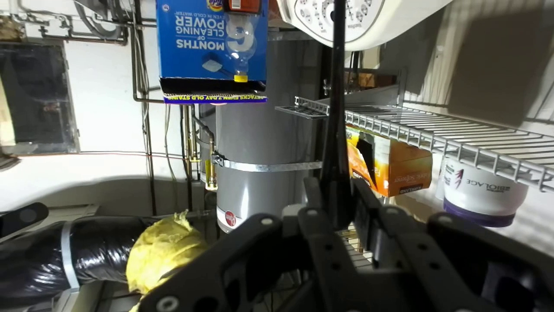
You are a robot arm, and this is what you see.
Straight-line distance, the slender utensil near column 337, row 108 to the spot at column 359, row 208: 5.0 centimeters.
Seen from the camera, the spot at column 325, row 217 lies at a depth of 12.4 centimeters.
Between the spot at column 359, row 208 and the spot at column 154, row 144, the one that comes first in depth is the spot at column 359, row 208.
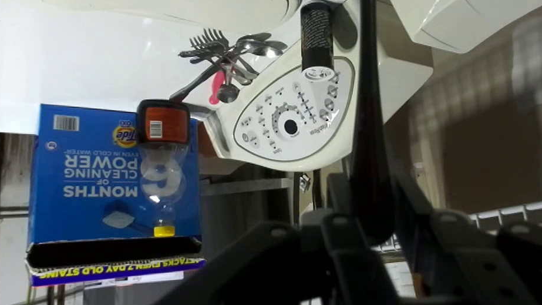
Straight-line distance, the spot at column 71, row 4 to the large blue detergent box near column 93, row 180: 40.3 centimeters.
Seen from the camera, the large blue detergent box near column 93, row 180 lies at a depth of 81.1 centimeters.
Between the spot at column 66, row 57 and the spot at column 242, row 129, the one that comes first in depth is the spot at column 66, row 57.
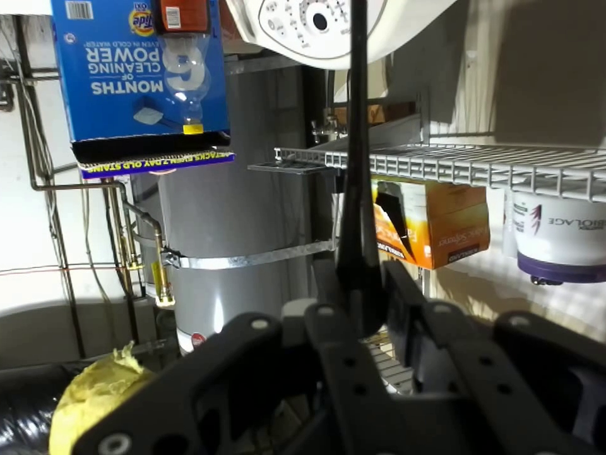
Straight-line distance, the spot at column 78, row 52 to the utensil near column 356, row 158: 80.3 centimeters.
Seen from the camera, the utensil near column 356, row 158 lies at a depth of 16.1 centimeters.
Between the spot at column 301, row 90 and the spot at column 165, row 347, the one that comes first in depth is the spot at column 301, row 90.
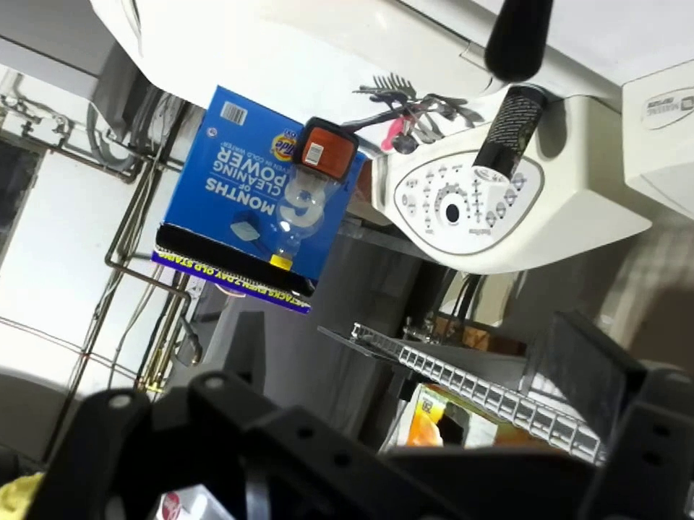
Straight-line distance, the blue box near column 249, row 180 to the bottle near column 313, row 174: 11.3 centimeters.
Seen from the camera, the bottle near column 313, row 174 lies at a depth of 91.3 centimeters.
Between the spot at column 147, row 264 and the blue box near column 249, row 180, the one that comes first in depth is the blue box near column 249, row 180.
